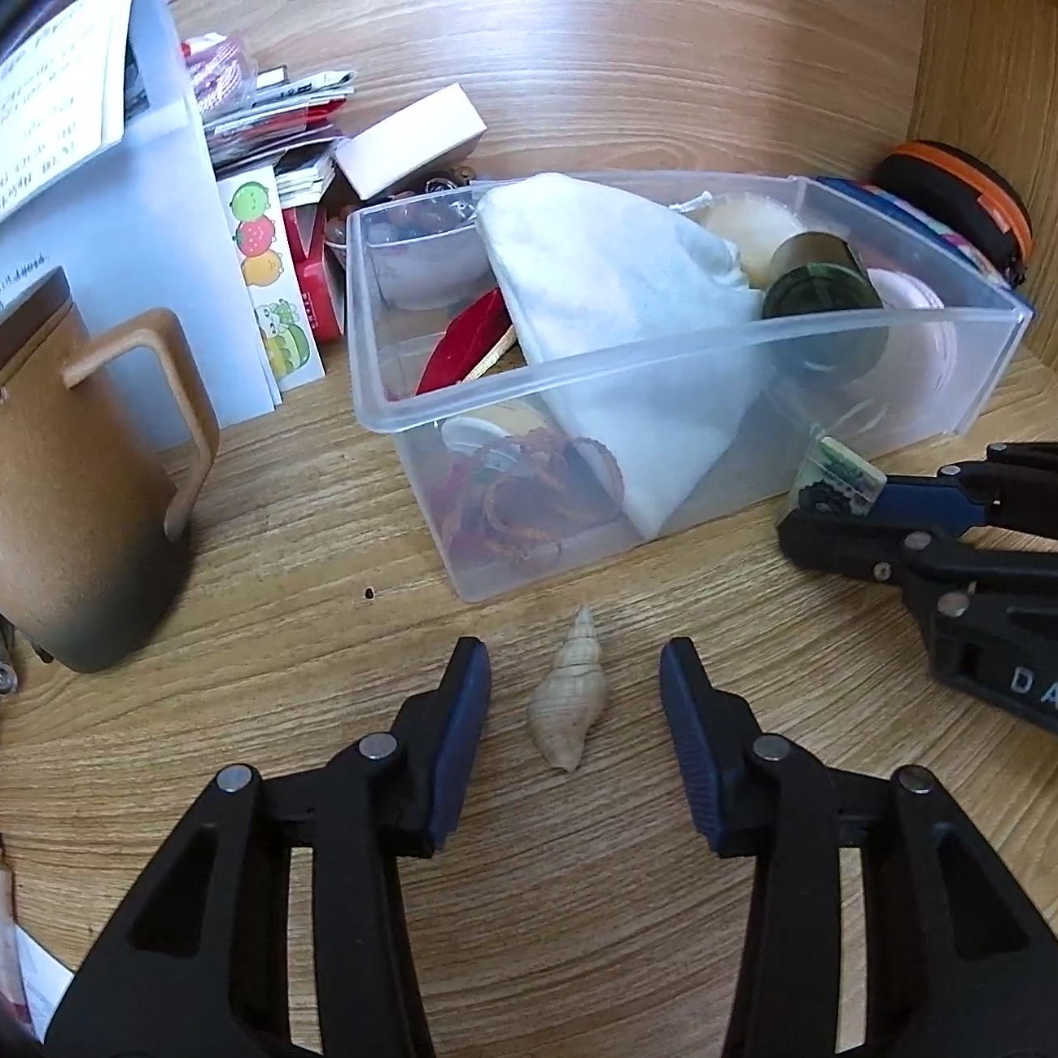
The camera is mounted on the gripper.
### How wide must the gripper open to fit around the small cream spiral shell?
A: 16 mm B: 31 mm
A

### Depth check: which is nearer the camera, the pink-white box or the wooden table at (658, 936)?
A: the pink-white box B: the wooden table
B

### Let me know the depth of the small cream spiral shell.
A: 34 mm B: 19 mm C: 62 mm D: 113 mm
D

